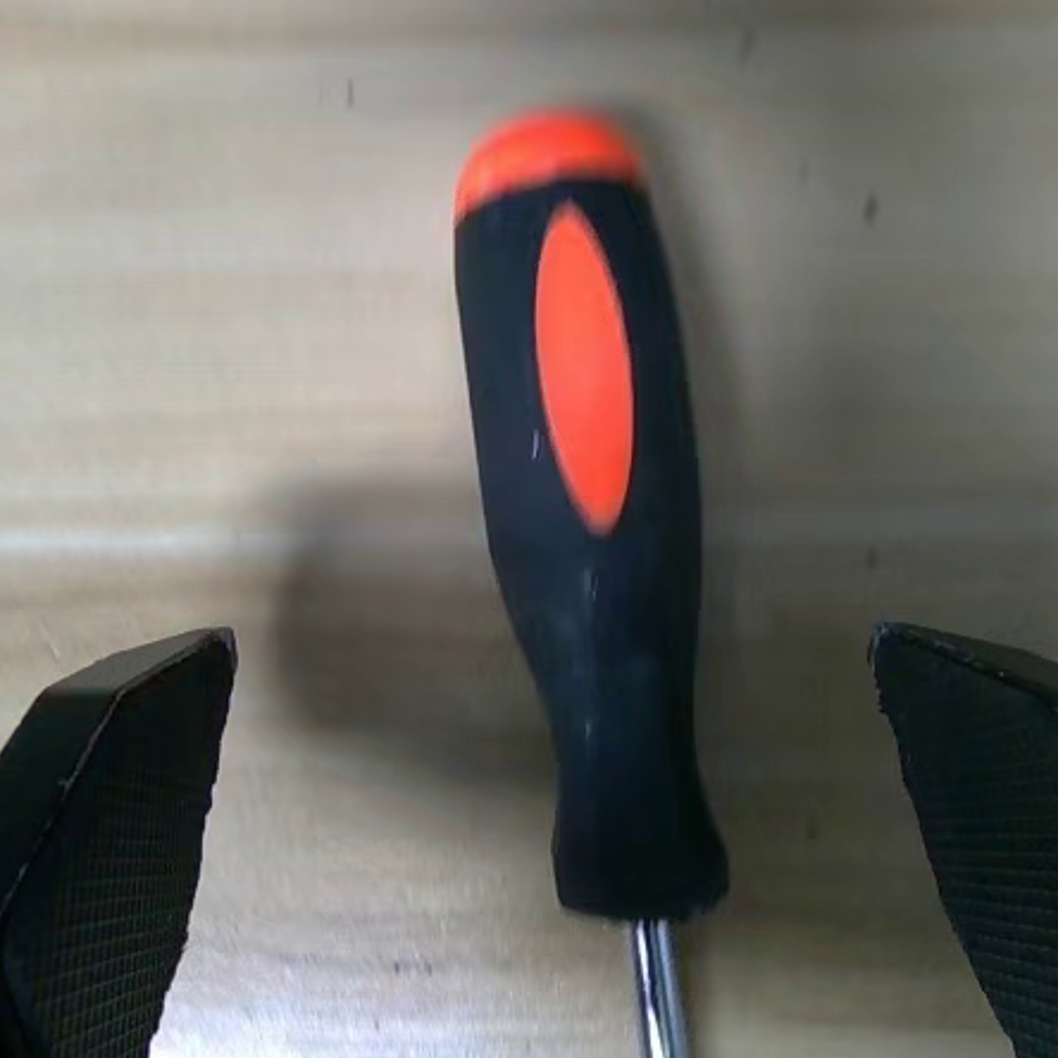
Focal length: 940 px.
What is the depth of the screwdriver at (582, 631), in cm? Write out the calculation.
Physical span ≈ 2.0 cm
Edges: (517, 639), (697, 617)
Apparent span = √((697 - 517)² + (639 - 617)²) = 181 px
Distance from the camera = focal length × physical span / apparent span = 940 × 2.0 / 181 = 10.4 cm
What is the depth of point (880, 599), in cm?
11.5
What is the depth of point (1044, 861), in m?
0.07
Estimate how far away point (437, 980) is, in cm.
11.1
